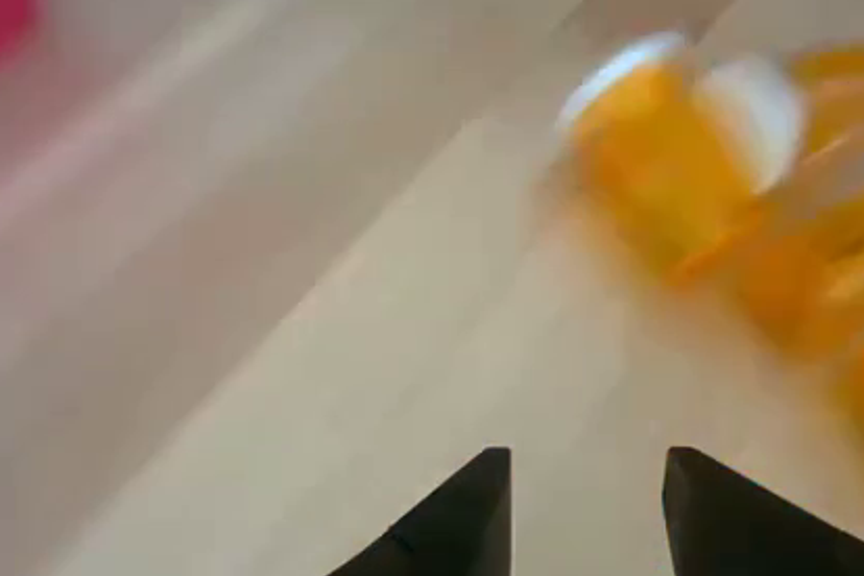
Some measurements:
For alignment with the white cap seen at x=750, y=88, what lateral step should the arm take? About 5.7 cm right.
Give the up/down error between the gripper's forward axis and the white cap seen at x=750, y=88, measured in the wrist camera view. Looks like 6.6 cm up.
